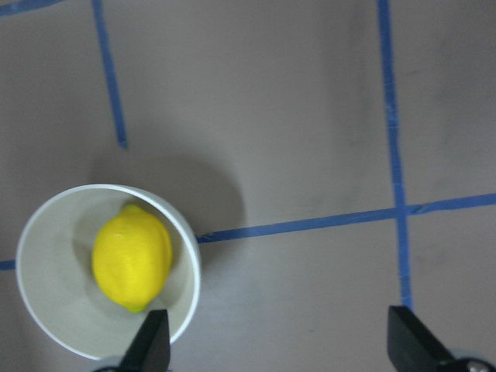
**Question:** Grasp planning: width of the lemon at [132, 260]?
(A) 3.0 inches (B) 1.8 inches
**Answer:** A

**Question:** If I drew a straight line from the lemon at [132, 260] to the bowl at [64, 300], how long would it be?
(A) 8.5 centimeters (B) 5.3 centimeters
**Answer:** A

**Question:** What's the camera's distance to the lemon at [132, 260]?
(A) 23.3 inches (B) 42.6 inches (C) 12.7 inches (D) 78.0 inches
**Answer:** C

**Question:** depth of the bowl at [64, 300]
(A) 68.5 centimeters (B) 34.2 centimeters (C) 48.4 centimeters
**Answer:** B

